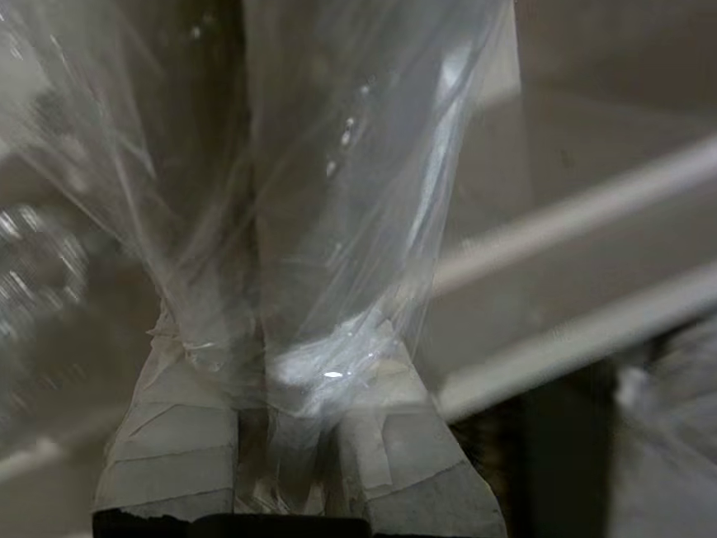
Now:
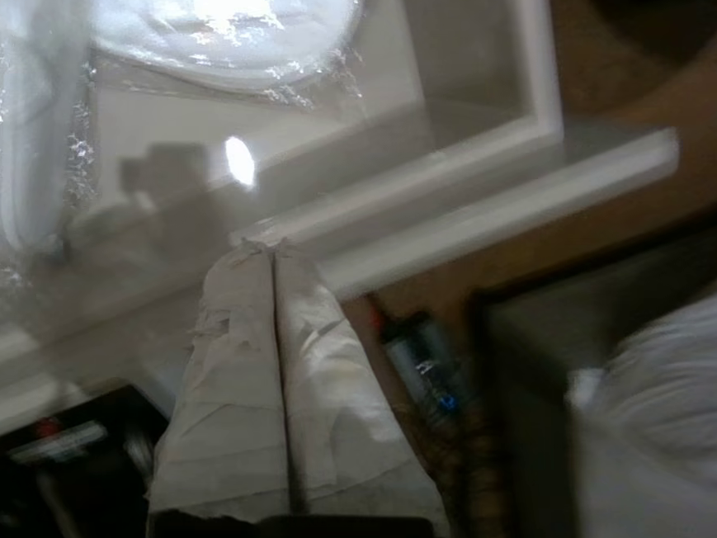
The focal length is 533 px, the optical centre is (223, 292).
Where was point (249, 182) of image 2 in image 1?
hidden
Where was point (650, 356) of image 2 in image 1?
[705, 350]
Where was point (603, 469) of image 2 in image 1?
[648, 465]
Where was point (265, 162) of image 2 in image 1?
hidden
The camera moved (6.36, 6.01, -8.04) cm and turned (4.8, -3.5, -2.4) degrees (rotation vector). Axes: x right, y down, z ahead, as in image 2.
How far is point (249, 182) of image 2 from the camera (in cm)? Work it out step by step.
In image 1: hidden, so can't triangulate
Depth by eye ≈ 43.6 cm
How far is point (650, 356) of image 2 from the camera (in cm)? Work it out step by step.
In image 1: (705, 350)
Lens distortion: too large to triangulate
Depth by eye ≈ 63.5 cm
